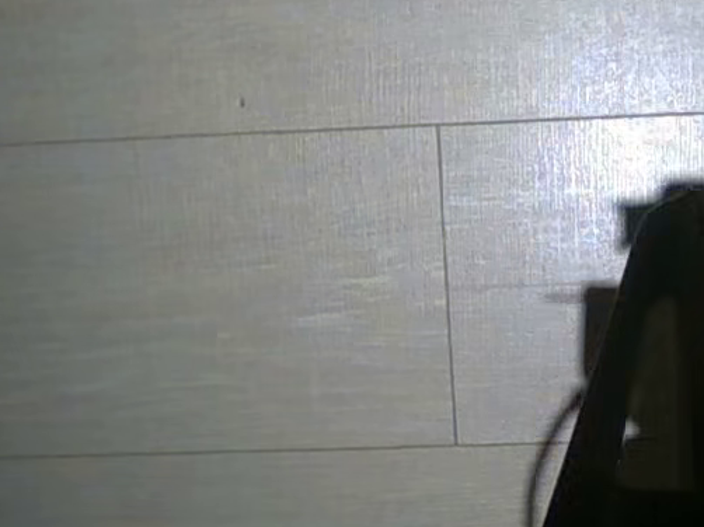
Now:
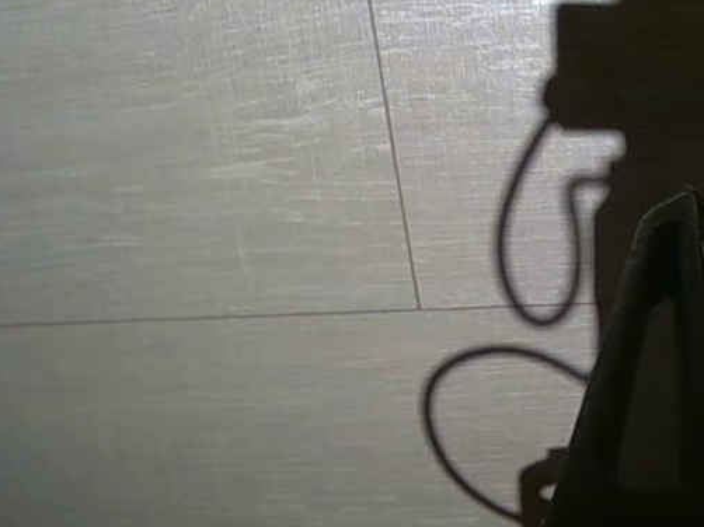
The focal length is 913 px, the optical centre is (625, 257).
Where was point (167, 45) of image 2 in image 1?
[282, 219]
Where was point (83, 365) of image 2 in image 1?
[158, 493]
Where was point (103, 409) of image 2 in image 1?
out of view
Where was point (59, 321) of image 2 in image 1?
[146, 451]
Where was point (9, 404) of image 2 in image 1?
out of view
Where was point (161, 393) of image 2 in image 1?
[222, 522]
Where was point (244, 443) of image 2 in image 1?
out of view
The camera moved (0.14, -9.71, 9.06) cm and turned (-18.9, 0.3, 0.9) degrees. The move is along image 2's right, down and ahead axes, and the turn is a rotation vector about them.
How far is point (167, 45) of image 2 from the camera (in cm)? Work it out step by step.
Same point in image 1: (282, 219)
Lens distortion: small
With the camera's turn undone = (282, 219) rotated by (18.9, -0.3, -0.9) degrees = (249, -93)
Disparity in y = -93 - 45 = -138 px
Pixels from centre = -93 - 257 = -350 px
Depth = (focal length * move down - pixels from centre * move ahead) / disparity = (913 * (-9.71) - (-350) * 9.06) / (-138) = (-8865.23 - (-3171)) / (-138) = -5694.23 / (-138) = 41.3 cm
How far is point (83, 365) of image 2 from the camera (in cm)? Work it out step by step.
Same point in image 1: (158, 493)
Lens distortion: small
With the camera's turn undone = (158, 493) rotated by (18.9, -0.3, -0.9) degrees = (167, 194)
Disparity in y = 194 - 365 = -171 px
Pixels from centre = 194 - 257 = -63 px
Depth = (focal length * move down - pixels from centre * move ahead) / disparity = (913 * (-9.71) - (-63) * 9.06) / (-171) = (-8865.23 - (-570.78)) / (-171) = -8294.45 / (-171) = 48.5 cm
